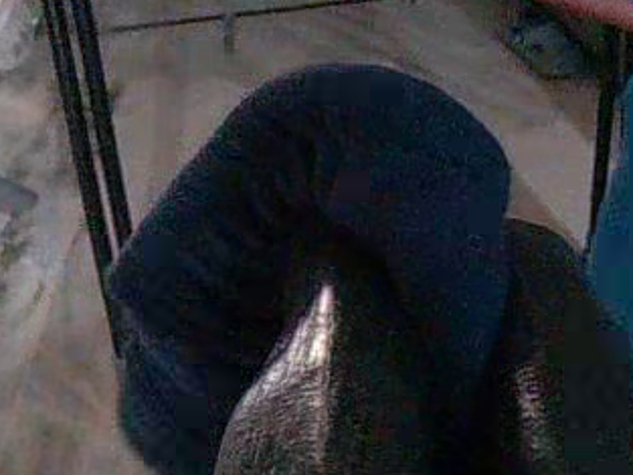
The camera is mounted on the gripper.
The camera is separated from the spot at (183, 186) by 4 inches.
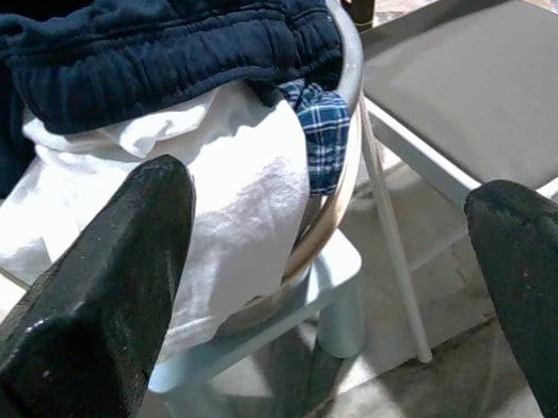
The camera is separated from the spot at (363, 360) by 31 inches.
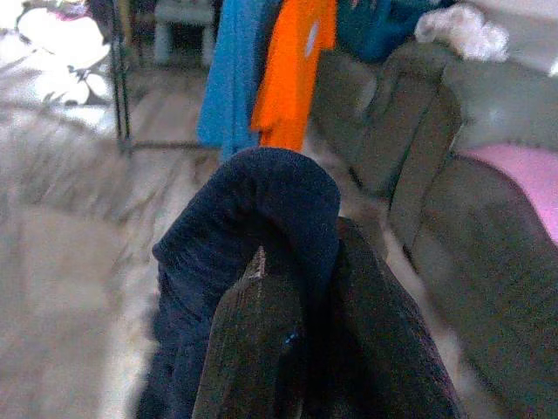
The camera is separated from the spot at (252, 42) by 26 inches.
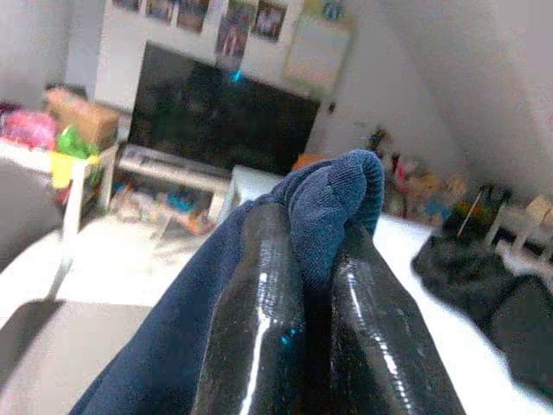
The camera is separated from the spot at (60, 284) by 32 inches.
